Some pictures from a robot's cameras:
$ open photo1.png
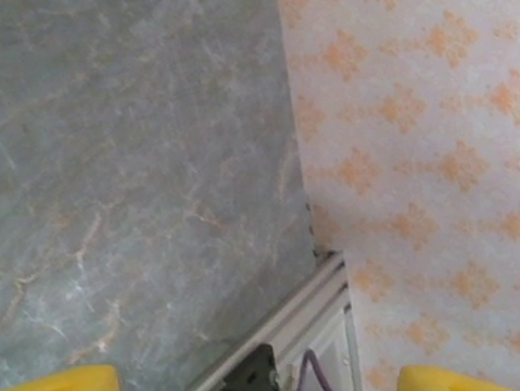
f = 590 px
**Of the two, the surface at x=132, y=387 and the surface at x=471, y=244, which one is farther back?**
The surface at x=471, y=244

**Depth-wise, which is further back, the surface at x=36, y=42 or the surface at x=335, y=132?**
The surface at x=335, y=132

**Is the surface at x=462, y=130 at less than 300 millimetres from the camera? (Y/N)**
N

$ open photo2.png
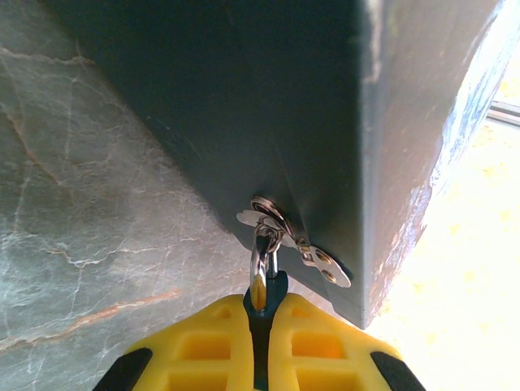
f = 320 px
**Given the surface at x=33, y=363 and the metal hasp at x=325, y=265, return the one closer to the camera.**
The metal hasp at x=325, y=265

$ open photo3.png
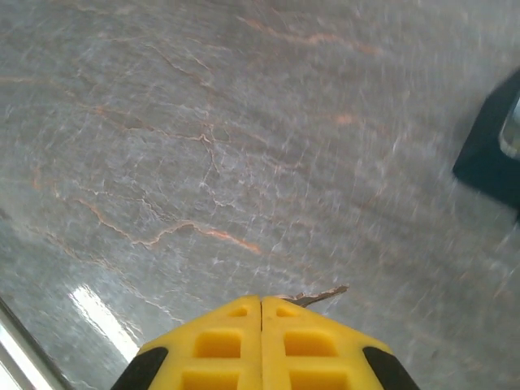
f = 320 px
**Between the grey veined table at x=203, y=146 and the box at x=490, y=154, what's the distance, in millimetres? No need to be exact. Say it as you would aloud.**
Two hundred sixty-five millimetres

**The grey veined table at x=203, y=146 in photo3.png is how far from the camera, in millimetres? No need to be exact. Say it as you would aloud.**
Three hundred thirty-six millimetres

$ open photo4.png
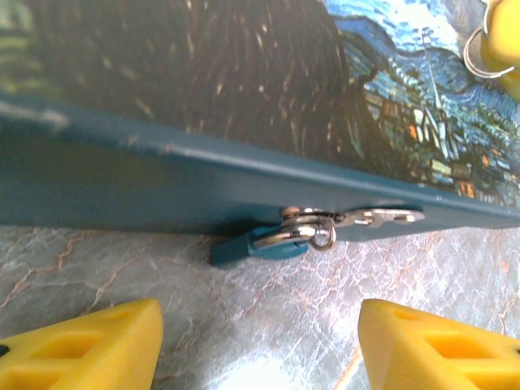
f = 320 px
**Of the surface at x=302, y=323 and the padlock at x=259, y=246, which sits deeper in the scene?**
The surface at x=302, y=323

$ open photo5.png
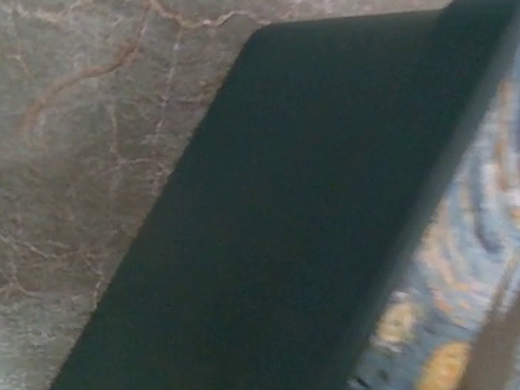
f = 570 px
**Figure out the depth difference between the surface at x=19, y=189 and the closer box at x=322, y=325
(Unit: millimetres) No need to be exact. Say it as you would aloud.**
Forty-two millimetres

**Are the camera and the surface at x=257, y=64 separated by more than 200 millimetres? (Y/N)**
N

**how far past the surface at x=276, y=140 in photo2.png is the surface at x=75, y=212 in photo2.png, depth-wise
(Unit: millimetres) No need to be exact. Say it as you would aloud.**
Forty millimetres

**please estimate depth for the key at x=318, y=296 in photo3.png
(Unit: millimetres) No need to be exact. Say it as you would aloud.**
Two hundred eighty-eight millimetres

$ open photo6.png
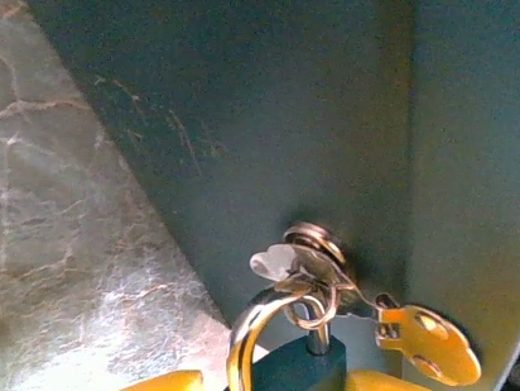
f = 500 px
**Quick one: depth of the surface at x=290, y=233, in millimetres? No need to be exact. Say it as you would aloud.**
Eighty-one millimetres

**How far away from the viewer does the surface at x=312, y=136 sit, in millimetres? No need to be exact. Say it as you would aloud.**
Sixty-four millimetres

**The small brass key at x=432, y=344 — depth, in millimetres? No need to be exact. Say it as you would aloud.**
Eighty-two millimetres

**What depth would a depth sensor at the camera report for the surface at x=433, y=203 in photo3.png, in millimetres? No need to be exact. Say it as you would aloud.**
Three hundred fourteen millimetres

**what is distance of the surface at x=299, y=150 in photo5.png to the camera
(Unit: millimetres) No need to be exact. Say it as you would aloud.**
Ninety-eight millimetres

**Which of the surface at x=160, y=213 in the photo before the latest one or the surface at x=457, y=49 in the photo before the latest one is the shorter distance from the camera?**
The surface at x=457, y=49 in the photo before the latest one

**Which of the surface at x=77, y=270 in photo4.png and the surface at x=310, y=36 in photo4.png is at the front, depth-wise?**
The surface at x=310, y=36 in photo4.png

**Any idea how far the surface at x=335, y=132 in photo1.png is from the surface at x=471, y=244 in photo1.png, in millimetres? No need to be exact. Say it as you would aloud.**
Two hundred five millimetres

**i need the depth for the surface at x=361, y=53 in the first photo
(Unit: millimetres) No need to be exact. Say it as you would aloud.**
Six hundred eighty millimetres

